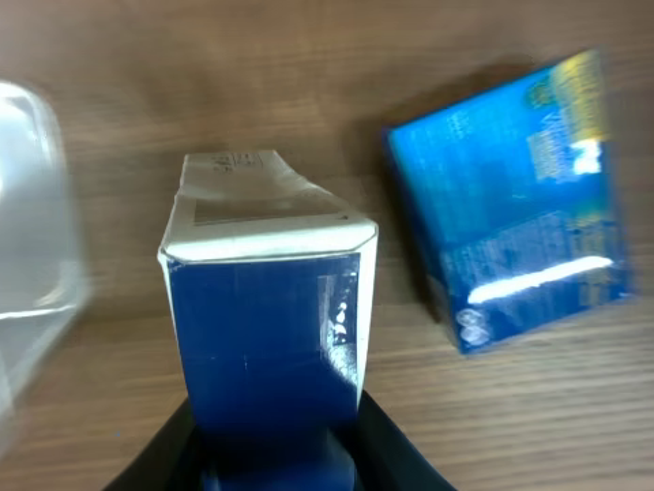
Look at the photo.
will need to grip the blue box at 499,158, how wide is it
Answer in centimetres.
Around 8.3 cm
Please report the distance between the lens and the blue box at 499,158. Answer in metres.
Around 0.185 m
